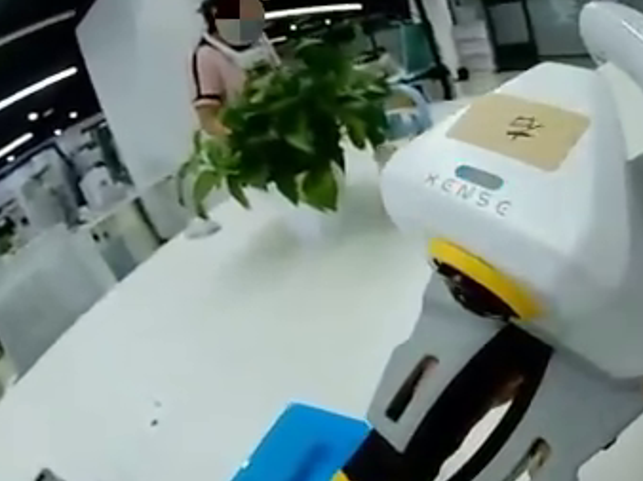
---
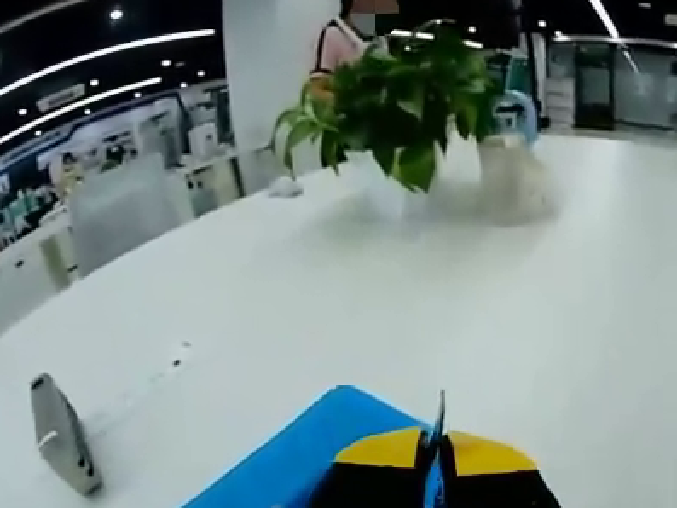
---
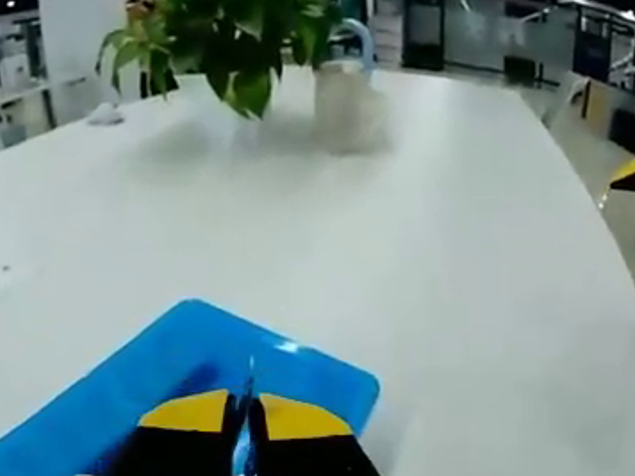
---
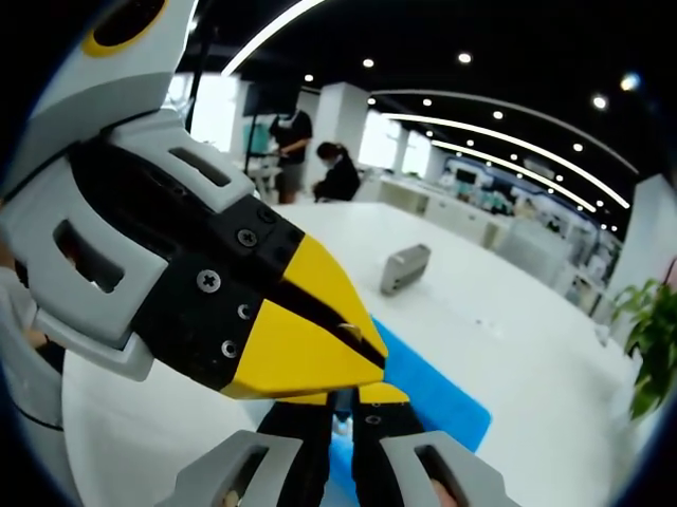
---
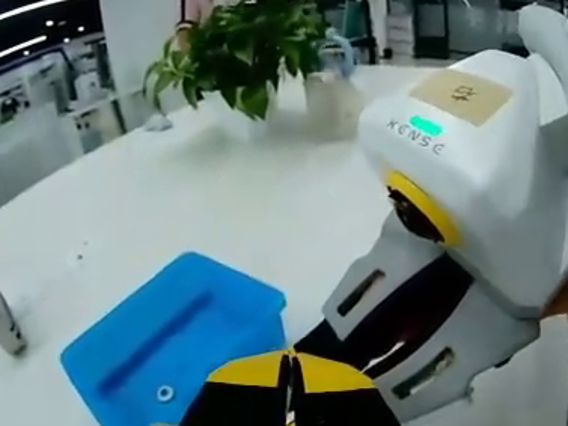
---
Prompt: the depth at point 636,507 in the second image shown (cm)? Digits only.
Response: 11

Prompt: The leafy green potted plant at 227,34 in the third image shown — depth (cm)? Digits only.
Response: 47

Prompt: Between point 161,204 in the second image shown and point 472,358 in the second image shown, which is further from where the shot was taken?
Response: point 161,204 in the second image shown

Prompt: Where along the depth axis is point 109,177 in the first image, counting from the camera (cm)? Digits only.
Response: 316

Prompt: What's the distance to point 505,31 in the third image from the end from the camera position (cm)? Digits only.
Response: 447

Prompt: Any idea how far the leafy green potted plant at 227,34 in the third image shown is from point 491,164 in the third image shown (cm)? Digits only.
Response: 45

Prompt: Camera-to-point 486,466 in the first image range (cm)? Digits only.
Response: 10

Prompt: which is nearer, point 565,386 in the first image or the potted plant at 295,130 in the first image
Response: point 565,386 in the first image

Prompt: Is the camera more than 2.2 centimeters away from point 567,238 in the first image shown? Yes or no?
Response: Yes

